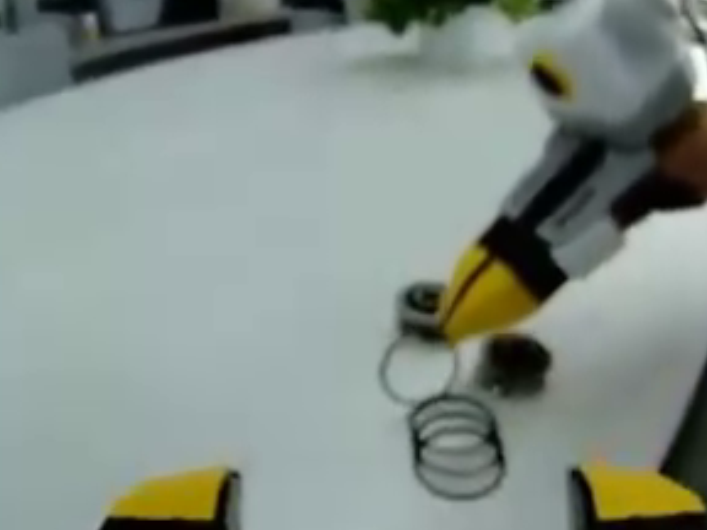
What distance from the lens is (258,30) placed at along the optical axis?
2809 mm

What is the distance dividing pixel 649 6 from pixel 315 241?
0.980ft

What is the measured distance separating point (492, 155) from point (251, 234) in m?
0.288

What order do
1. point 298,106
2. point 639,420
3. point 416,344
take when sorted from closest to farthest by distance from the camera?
point 639,420
point 416,344
point 298,106

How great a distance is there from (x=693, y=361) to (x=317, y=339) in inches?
9.42

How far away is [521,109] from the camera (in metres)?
0.715

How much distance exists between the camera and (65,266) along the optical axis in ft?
1.285

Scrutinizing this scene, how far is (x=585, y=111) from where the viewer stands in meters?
0.212

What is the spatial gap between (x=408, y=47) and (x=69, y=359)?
40.40 inches

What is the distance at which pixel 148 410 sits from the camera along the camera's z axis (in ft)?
0.883

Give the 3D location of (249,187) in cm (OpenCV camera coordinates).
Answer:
(-10.3, -7.5, 50.5)

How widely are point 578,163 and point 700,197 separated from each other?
0.238 ft

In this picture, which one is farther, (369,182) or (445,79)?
(445,79)

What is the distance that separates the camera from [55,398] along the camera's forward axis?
0.272 m

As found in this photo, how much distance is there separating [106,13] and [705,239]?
97.15 inches

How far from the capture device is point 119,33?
205.0cm

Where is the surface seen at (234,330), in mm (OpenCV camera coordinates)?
(-76, 42, 327)

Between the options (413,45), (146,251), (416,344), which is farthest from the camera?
(413,45)

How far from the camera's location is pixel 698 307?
32.0cm

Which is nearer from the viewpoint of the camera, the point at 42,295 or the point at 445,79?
the point at 42,295

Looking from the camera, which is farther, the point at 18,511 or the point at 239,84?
the point at 239,84

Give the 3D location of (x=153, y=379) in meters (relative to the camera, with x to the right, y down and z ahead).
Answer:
(-0.119, 0.068, 0.290)

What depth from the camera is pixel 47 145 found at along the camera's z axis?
0.653 meters
